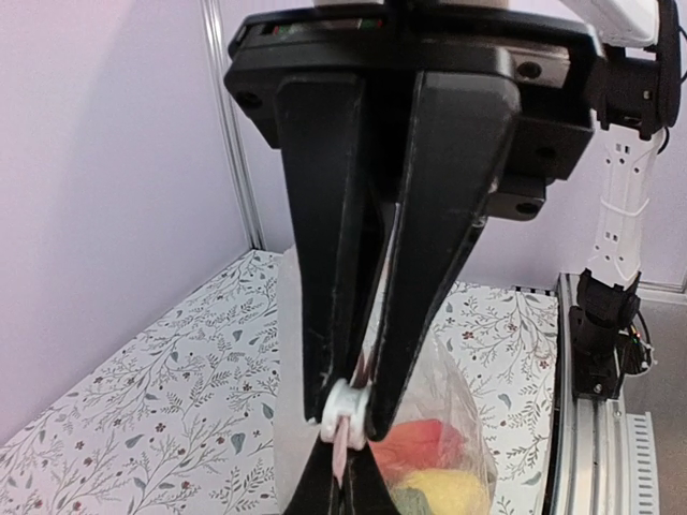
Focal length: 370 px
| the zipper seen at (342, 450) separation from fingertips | 2.0cm |
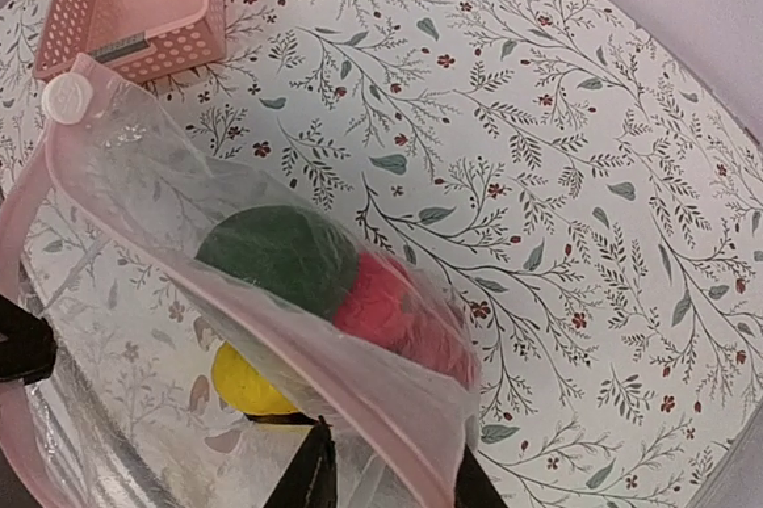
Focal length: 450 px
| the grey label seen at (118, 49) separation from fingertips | 41.0cm |
